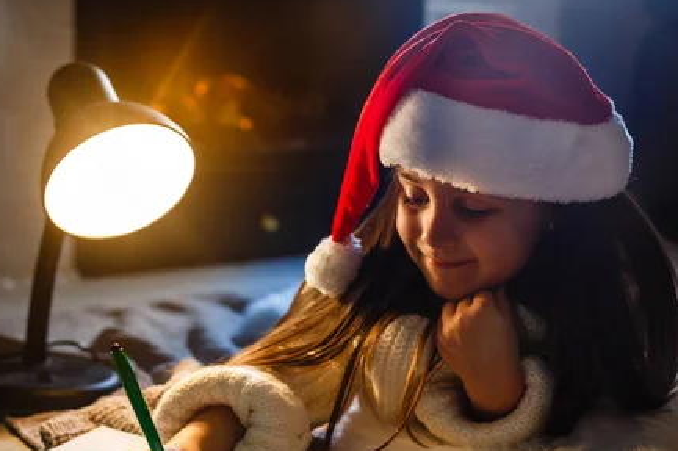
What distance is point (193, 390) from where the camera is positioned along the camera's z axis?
107 centimetres

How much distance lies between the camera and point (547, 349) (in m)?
1.12

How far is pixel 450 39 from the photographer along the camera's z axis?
103 cm

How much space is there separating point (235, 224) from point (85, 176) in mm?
1270

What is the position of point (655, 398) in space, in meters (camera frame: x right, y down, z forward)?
(0.31, 0.17, 1.15)

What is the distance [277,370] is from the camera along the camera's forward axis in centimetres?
113

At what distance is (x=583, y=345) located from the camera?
1125 mm

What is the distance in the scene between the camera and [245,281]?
7.66 feet

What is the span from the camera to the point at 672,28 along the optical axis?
276 cm

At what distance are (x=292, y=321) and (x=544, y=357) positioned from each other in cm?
26

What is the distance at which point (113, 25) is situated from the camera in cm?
228

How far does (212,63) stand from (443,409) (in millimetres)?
1487

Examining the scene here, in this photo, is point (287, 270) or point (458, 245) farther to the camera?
point (287, 270)

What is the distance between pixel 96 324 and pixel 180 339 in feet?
0.65

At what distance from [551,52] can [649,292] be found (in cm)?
27

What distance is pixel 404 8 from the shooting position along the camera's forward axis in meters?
2.66

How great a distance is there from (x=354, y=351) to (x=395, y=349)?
40mm

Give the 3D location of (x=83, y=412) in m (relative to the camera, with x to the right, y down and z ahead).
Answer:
(-0.28, 0.21, 1.28)

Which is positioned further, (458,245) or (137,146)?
(137,146)

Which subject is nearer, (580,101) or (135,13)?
(580,101)

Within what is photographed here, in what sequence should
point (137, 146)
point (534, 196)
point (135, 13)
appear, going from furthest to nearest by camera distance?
1. point (135, 13)
2. point (137, 146)
3. point (534, 196)

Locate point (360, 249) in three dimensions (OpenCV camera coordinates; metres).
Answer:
(0.02, 0.02, 1.18)

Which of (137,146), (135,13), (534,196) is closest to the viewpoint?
(534,196)
